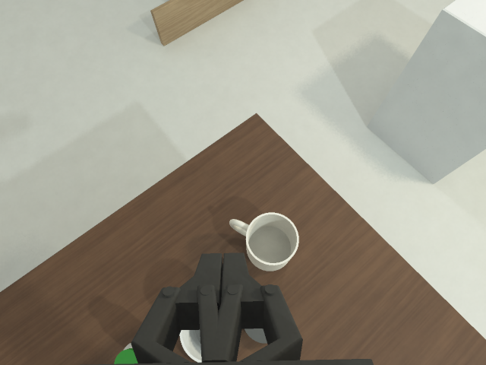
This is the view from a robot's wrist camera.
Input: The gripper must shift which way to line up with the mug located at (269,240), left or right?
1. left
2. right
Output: 2.
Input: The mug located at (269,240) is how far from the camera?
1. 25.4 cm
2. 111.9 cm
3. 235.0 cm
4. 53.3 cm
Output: 4.
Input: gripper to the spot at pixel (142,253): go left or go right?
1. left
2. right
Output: 1.
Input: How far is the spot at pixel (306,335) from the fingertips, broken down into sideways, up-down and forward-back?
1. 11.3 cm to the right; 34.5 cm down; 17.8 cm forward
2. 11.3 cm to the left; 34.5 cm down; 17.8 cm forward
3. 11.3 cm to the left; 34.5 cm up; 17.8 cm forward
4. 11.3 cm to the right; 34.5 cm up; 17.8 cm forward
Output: 1.
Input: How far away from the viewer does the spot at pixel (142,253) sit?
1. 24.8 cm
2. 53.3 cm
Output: 2.
